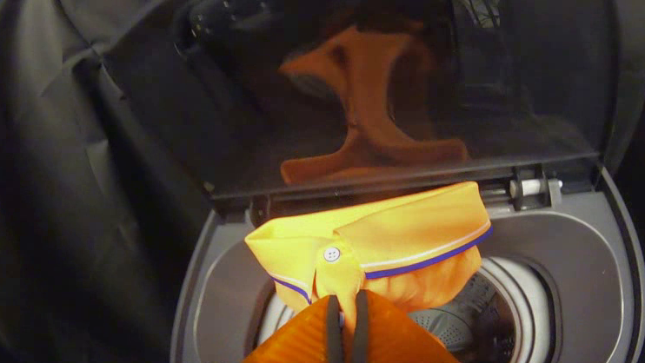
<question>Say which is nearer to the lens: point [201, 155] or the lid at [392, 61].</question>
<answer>The lid at [392, 61].</answer>
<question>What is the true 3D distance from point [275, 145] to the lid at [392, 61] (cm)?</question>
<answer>About 11.0 cm.</answer>
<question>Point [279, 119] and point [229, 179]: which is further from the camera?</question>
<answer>Point [229, 179].</answer>
